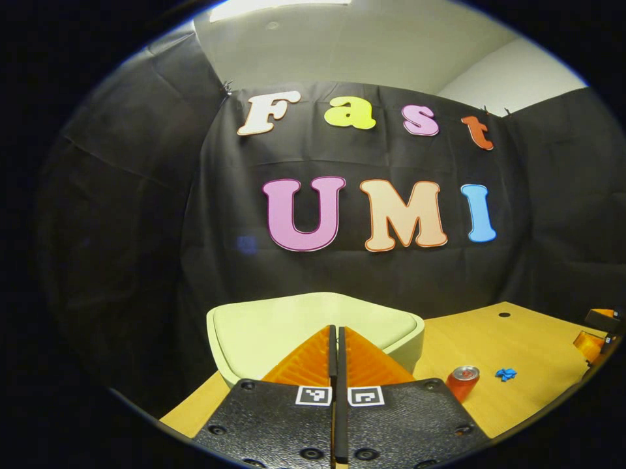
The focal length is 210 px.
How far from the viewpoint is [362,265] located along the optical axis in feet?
2.285

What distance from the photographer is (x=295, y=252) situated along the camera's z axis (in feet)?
2.369

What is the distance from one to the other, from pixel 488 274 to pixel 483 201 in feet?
1.197

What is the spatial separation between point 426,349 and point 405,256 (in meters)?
0.376

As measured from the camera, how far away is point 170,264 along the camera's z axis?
639 mm

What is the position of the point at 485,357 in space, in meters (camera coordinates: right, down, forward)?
(0.430, 0.365, 0.302)

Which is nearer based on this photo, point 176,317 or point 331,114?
point 176,317

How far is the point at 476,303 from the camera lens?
2.110 ft

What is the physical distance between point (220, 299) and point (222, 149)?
2.252 feet

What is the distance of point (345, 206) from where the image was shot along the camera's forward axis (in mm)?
714

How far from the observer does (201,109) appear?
25.55 inches

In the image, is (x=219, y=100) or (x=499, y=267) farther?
(x=219, y=100)

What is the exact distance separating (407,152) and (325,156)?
34.2cm

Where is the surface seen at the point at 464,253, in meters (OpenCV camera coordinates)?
(0.595, 0.081, 0.666)

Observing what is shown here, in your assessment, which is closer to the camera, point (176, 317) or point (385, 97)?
point (176, 317)

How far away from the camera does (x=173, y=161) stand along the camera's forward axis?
59.0cm

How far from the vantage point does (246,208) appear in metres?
0.744
